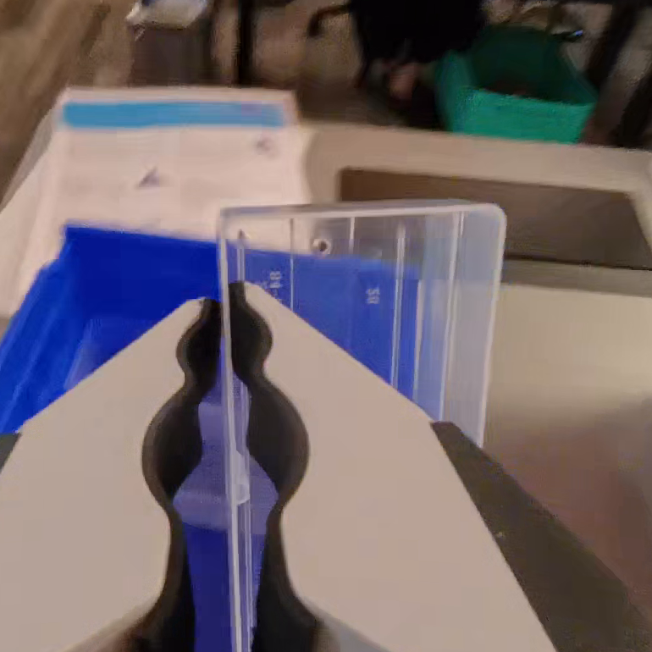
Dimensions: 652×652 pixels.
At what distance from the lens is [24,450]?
0.086 metres

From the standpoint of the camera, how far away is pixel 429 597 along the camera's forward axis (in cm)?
7.3

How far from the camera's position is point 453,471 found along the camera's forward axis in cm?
9.1

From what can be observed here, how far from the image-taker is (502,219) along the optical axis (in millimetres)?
151

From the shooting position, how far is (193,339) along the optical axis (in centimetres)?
11.4
